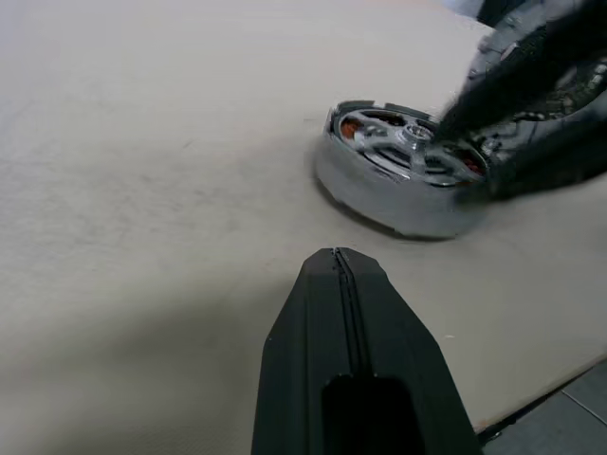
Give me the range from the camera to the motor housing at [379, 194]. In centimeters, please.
Roughly 17.2 cm.
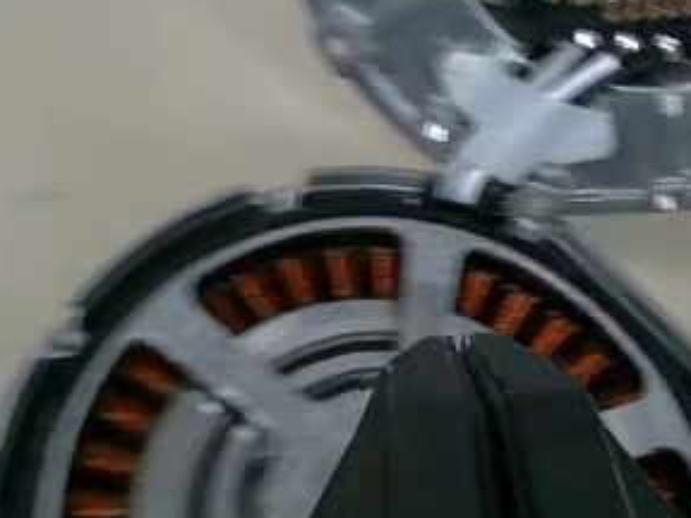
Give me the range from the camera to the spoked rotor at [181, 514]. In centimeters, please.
Roughly 10.2 cm.
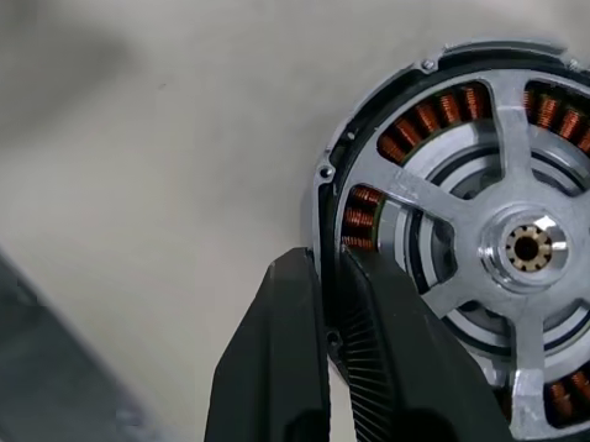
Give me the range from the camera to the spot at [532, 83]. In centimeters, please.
Roughly 9.9 cm.
